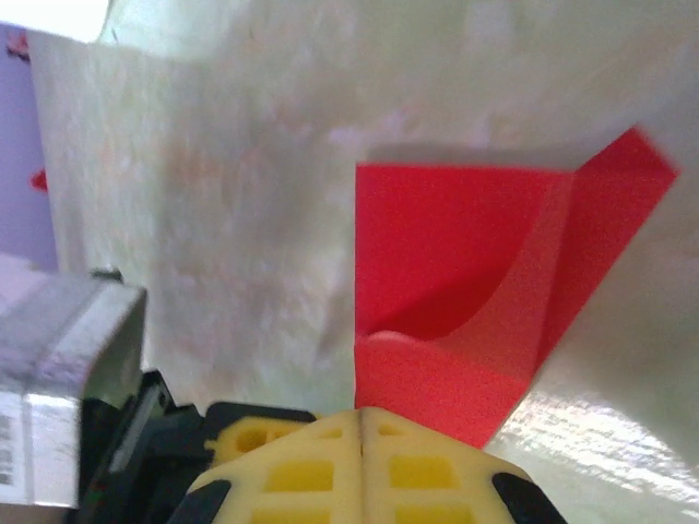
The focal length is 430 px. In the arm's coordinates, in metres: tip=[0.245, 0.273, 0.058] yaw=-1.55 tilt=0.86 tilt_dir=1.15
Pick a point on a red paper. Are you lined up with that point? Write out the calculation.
Red paper: at (482, 261)
Spot straight below the gripper: (472, 373)
Gap right in the image ≈ 0.003 m
Gap up in the image ≈ 0.033 m
Image right, in the arm's axes = (cos(yaw), sin(yaw)) = (cos(-1.55), sin(-1.55)) = (0.021, -1.000)
Image up, in the arm's axes = (-sin(yaw), cos(yaw)) = (1.000, 0.021)
Move = gap right × image right + gap up × image up = 0.003 × (0.021, -1.000) + 0.033 × (1.000, 0.021) = (0.033, -0.002) m
Target = tip + move = (0.245, 0.273) + (0.033, -0.002) = (0.278, 0.271) m
Length of the move = √(0.033² + (-0.002)²) = 0.033 m
Lined up (within 0.02 m)? 0.033 ≥ 0.02, so no
